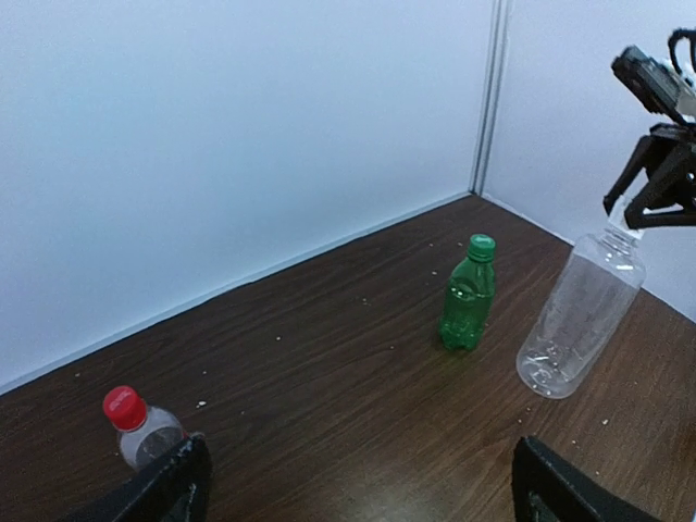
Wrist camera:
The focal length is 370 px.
Prompt: Starting at the green bottle at (470, 294) in the picture, which horizontal direction leads away from the red-capped bottle at (148, 430), right or left?
Response: right

Prompt: When rendering a z-buffer whose values increase with distance from the camera, which has the smaller value, the green bottle at (470, 294) or the red-capped bottle at (148, 430)?
Response: the red-capped bottle

Prompt: Someone sees this photo reflected in a mirror. Which half, right or left, should they look at to find the red-capped bottle at (148, 430)?
Response: right

Prompt: In a Cartesian frame with y pointing up over the image, would subtracting the y of the red-capped bottle at (148, 430) from the y of the green bottle at (470, 294) give a positive or negative number?
Response: positive

Prompt: To move the red cap at (124, 408) away from the middle of the image, do I slide it right or left?
Response: left

Prompt: Of the statements the green bottle at (470, 294) is nearer or the red cap at (124, 408) is nearer, regarding closeness to the lens, which one holds?
Response: the red cap is nearer

